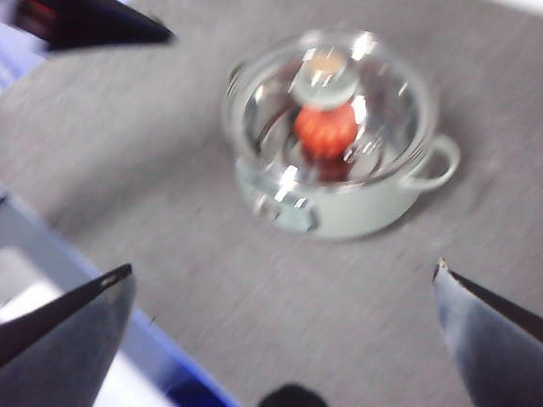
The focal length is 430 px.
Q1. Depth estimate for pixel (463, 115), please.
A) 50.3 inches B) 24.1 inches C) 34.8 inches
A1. B) 24.1 inches

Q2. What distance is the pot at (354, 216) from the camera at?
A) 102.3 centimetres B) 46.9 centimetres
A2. B) 46.9 centimetres

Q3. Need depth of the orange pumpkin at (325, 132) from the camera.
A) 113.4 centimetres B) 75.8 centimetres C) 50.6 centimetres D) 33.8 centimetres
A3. C) 50.6 centimetres

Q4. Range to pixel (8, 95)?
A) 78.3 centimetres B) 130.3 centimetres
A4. A) 78.3 centimetres

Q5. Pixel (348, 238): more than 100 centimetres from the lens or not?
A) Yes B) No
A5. B) No

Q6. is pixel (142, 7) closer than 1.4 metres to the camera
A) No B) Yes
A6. B) Yes

